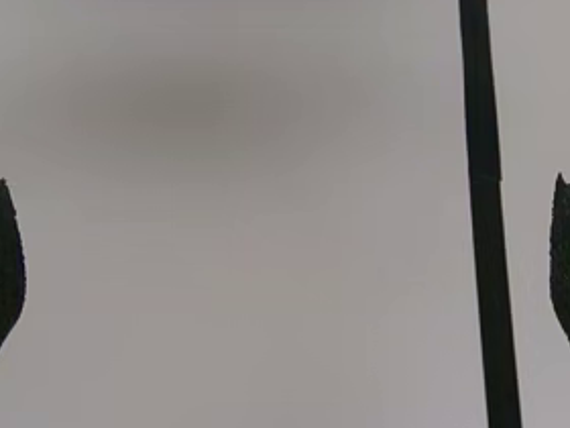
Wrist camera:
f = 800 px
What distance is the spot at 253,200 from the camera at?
46.1cm, roughly.

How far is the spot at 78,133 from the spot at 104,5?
My estimate is 9.1cm.

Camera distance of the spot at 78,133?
Estimated at 47.9cm.

